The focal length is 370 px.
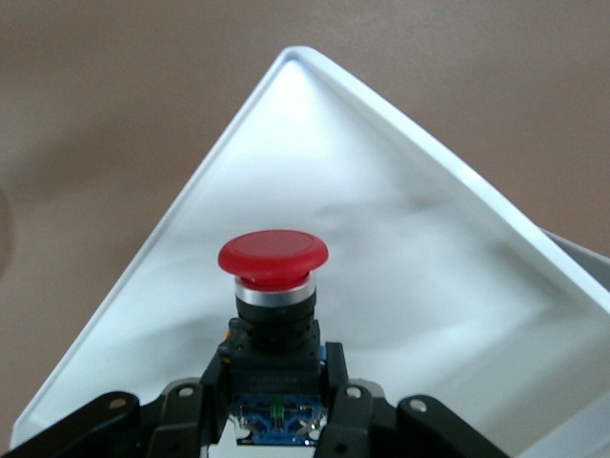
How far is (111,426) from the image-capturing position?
0.331 feet

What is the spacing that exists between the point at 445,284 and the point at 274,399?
15.8 centimetres

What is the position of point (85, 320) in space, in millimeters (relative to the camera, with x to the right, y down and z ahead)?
(-221, 89, 364)

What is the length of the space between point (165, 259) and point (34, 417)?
0.121 m

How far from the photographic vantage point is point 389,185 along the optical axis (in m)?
0.242

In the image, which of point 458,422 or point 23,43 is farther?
point 23,43

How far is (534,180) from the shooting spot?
1.019 ft

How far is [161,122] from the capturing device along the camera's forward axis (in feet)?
1.015

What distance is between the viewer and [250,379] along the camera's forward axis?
130 mm

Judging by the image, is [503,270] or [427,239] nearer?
[503,270]

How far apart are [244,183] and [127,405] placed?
14.9 cm

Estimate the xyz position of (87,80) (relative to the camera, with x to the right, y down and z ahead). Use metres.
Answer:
(-0.182, -0.124, 0.302)

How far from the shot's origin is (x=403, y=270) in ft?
0.827

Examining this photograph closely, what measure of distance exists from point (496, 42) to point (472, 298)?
198 millimetres

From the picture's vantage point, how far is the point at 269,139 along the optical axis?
0.201 m

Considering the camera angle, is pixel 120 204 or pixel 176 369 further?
pixel 120 204

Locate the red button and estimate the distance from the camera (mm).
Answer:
(273, 257), 127 mm

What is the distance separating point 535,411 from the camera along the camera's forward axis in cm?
21.0
